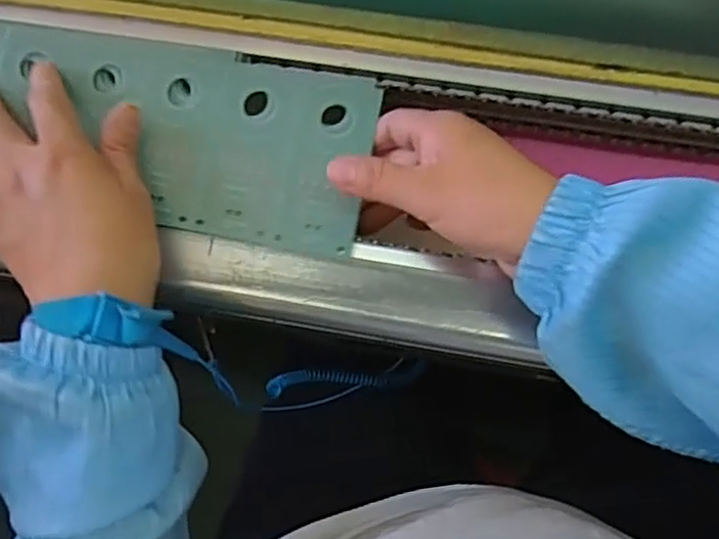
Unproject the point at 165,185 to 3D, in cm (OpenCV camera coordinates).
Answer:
(-11.0, -4.7, 40.1)

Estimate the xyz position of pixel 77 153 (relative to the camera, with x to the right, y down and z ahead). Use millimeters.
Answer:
(-140, -57, 351)

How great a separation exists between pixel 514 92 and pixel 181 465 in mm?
283

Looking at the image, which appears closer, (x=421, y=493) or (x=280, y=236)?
(x=280, y=236)

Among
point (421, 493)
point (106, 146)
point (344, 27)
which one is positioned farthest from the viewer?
point (421, 493)

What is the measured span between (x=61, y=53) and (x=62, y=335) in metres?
0.19

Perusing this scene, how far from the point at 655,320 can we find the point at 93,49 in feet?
1.13

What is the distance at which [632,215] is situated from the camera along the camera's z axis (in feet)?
0.97

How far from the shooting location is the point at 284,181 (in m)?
0.40

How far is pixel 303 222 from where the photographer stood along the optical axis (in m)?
0.39

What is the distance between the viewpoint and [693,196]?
11.69 inches

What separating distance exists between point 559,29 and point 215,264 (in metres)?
0.24

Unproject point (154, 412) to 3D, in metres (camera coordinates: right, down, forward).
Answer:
(-0.100, 0.070, 0.338)

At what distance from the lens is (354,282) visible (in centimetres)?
38.8

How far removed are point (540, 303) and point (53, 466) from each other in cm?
24.4

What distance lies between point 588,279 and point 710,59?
7.60 inches

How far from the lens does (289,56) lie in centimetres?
42.5

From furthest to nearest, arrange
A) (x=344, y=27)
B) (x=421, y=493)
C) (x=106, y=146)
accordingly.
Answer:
(x=421, y=493)
(x=344, y=27)
(x=106, y=146)

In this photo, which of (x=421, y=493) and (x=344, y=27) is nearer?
(x=344, y=27)

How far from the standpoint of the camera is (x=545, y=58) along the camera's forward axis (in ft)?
1.34

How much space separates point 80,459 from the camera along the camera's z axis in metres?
0.33

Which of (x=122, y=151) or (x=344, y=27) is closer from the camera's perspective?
(x=122, y=151)

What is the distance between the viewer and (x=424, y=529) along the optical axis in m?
0.38
